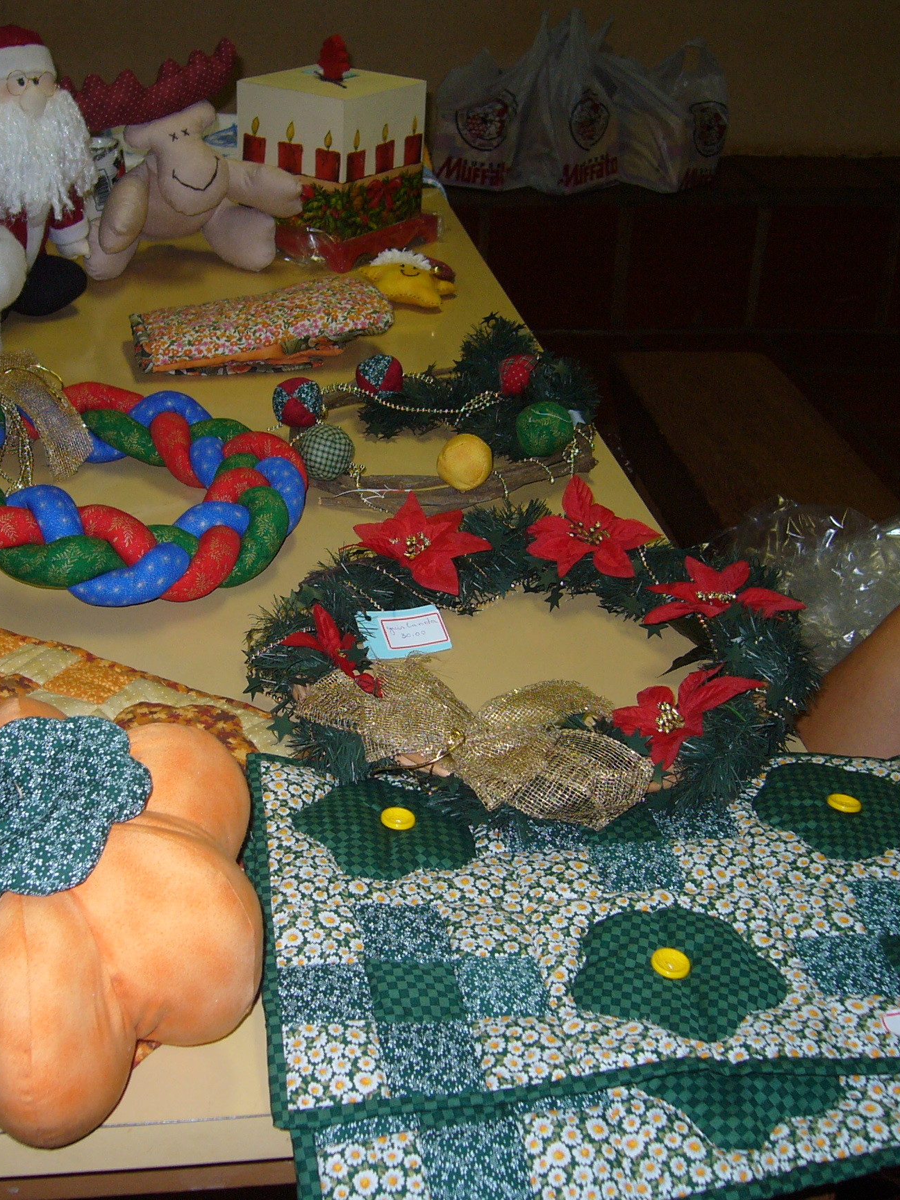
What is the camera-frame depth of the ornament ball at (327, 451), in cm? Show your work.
Opposite edges: (316, 423), (341, 474)
Real size across the line of sight ≈ 5.3 cm
Size in the image = √((341 - 316)² + (474 - 423)²) = 57 px
Focal length ≈ 1620 px
Depth = focal length · real size / size in the image = 1620 · 5.3 / 57 = 150.6 cm
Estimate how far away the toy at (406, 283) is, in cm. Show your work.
Opposite edges: (360, 268), (451, 296)
Real size across the line of sight ≈ 12.3 cm
Size in the image = √((451 - 360)² + (296 - 268)²) = 95 px
Depth = focal length · real size / size in the image = 1620 · 12.3 / 95 = 209.7 cm
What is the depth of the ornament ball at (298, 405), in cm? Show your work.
Opposite edges: (272, 402), (323, 402)
Real size across the line of sight ≈ 5.0 cm
Size in the image = 323 - 272 = 51 px
Depth = focal length · real size / size in the image = 1620 · 5.0 / 51 = 158.8 cm
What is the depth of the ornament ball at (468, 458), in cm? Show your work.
Opposite edges: (465, 433), (465, 491)
Real size across the line of sight ≈ 5.4 cm
Size in the image = 491 - 433 = 58 px
Depth = focal length · real size / size in the image = 1620 · 5.4 / 58 = 150.8 cm
